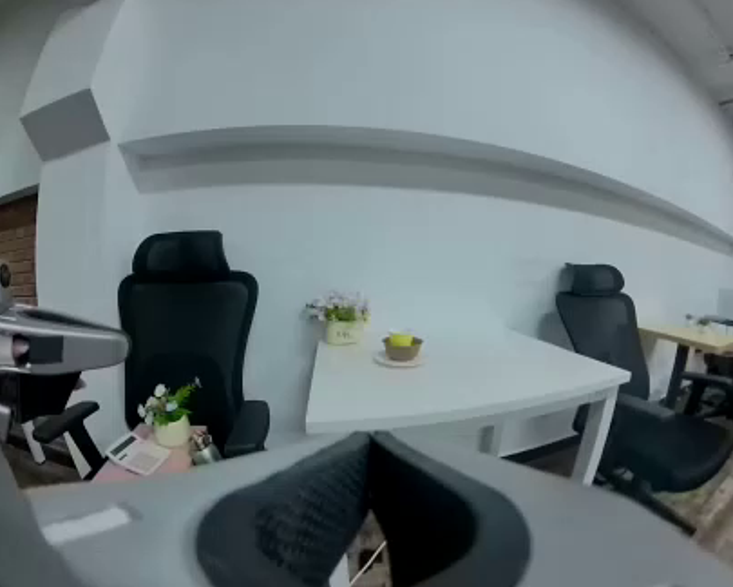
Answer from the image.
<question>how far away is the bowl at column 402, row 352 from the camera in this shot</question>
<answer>I'd estimate 70.9 centimeters.</answer>
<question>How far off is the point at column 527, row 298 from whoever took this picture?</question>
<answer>Depth: 111.5 centimeters.</answer>
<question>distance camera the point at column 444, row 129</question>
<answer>85.8 centimeters, roughly.</answer>
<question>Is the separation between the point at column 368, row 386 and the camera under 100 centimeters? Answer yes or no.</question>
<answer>Yes.</answer>
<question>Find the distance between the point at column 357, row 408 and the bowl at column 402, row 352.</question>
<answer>Roughly 26.9 centimeters.</answer>
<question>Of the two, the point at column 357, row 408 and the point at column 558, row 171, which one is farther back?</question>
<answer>The point at column 558, row 171 lies farther out.</answer>
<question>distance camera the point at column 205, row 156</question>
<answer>Estimated at 90.5 centimeters.</answer>
